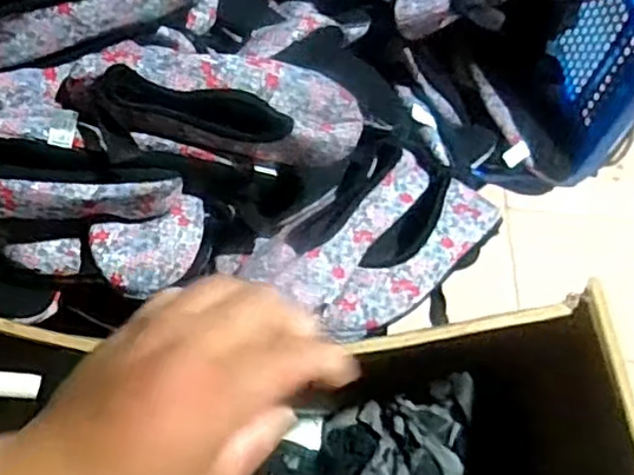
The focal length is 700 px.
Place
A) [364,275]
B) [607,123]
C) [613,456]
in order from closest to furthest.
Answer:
1. [613,456]
2. [364,275]
3. [607,123]

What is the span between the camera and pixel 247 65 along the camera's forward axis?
0.602 metres

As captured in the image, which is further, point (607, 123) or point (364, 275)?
point (607, 123)

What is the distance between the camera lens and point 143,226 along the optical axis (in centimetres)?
62.4

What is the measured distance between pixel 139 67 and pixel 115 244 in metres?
0.159

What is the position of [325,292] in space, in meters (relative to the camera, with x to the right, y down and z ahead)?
(0.005, 0.051, 0.669)

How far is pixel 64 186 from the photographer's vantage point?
1.825ft

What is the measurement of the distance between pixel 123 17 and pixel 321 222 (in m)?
0.276

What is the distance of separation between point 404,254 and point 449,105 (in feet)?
1.188

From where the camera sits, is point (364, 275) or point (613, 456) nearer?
point (613, 456)

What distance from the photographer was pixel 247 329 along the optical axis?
0.891 feet

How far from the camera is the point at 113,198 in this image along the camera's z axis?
581mm

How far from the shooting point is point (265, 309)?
0.283m

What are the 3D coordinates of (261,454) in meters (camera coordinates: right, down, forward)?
(-0.024, 0.089, 0.292)

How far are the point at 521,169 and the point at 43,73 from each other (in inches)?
28.65

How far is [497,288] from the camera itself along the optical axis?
104.4cm

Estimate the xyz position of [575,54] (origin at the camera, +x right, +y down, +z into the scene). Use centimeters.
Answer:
(37.1, -27.2, 110.5)

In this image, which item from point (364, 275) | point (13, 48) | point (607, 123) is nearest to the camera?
point (13, 48)

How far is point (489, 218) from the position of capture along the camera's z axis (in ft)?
2.536

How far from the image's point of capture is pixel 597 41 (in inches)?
41.60

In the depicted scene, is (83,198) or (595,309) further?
(595,309)

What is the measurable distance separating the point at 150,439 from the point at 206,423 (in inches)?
0.81

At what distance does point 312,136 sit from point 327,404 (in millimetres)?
363
